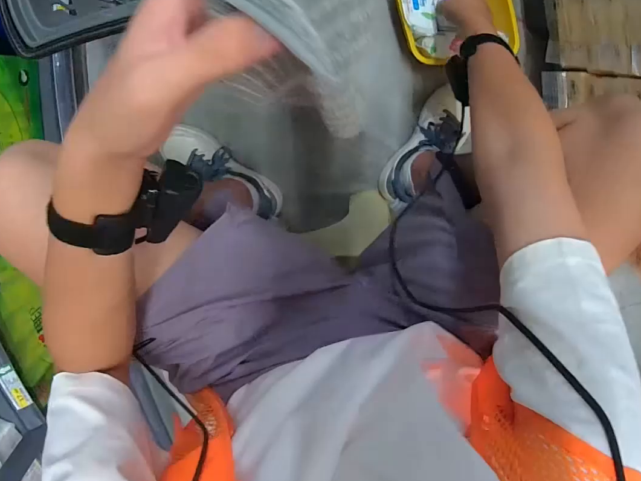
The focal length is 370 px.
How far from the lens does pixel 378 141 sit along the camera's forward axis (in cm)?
72.3

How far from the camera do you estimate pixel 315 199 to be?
747 millimetres

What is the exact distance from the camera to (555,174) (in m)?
0.268

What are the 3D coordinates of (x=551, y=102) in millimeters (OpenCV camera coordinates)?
(436, -247, 560)

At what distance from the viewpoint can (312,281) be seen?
1.495 feet

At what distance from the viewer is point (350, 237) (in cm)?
63.1

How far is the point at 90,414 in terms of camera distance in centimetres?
23.0

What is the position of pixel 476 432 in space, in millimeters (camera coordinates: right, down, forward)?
(117, 141, 230)

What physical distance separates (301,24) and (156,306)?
0.324 meters

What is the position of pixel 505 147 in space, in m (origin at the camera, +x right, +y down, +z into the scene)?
(0.164, -0.079, 0.292)

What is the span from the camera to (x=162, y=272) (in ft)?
1.181

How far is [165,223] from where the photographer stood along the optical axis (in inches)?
10.63

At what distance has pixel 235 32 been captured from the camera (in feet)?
0.390
